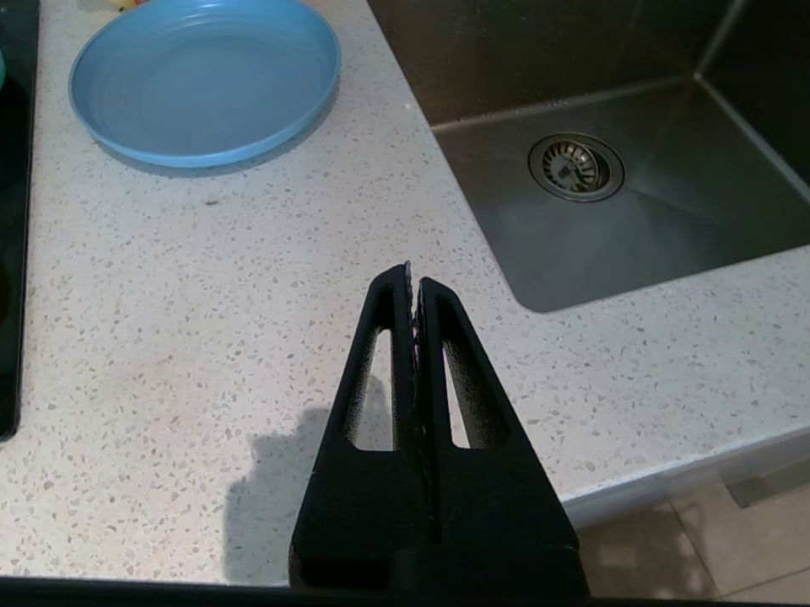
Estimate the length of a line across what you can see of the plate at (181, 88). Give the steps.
Actual span ~ 19.3 cm
Edge pixels: (69, 88), (338, 88)
Apparent span = 338 - 69 = 269 px
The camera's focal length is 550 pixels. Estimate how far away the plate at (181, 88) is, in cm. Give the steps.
Depth = focal length * actual span / apparent span = 550 * 19.3 / 269 = 39.5 cm
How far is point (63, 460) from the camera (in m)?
0.285
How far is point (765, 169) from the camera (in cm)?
68.6
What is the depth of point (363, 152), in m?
0.397
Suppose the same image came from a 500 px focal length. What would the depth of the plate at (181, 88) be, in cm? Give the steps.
Depth = focal length * actual span / apparent span = 500 * 19.3 / 269 = 35.9 cm
